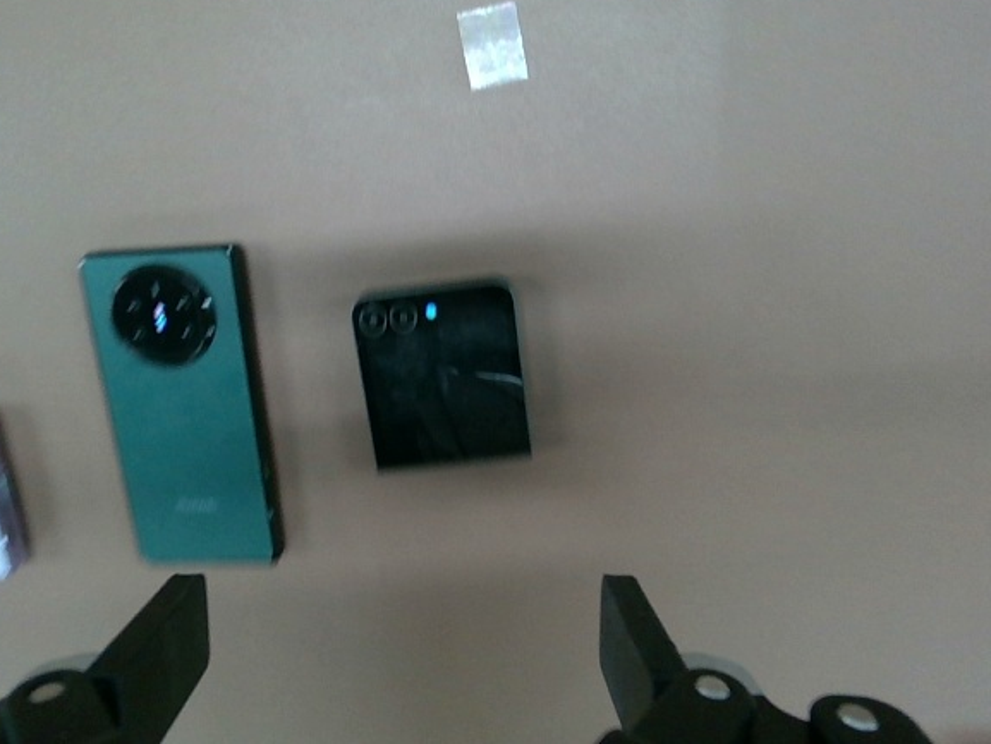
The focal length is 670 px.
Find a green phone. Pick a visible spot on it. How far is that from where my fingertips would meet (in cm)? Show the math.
Where the fingertips would meet: pixel (405, 590), depth ~ 16.4 cm
Green phone: pixel (172, 323), depth ~ 29.3 cm
Forward = object depth - fingertip depth = 29.3 - 16.4 = 12.9 cm
Right of the fingertips ~ -11.1 cm
Down from the fingertips ~ -6.9 cm
Total distance = sqrt(forward**2 + right**2 + down**2) = sqrt(12.9**2 + (-11.1)**2 + (-6.9)**2) = 18.4 cm
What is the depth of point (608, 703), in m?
0.353
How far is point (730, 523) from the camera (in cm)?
32.3
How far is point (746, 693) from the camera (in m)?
0.102
